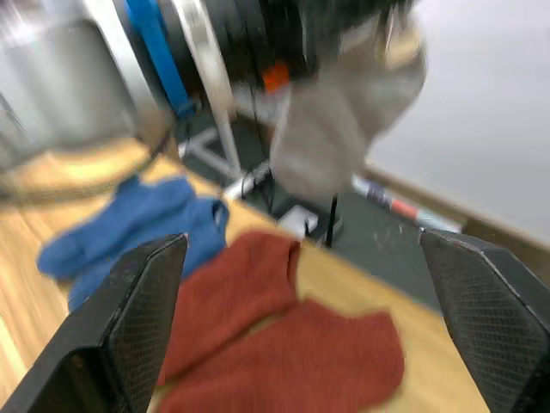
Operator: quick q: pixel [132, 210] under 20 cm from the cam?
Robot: No
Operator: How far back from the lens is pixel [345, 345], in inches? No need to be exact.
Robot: 10 in
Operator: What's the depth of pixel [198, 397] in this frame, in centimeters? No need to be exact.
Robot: 23 cm
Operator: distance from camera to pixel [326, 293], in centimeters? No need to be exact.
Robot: 29 cm
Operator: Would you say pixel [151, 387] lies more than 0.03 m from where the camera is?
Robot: Yes
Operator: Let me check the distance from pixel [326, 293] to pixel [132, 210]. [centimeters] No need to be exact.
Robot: 24 cm
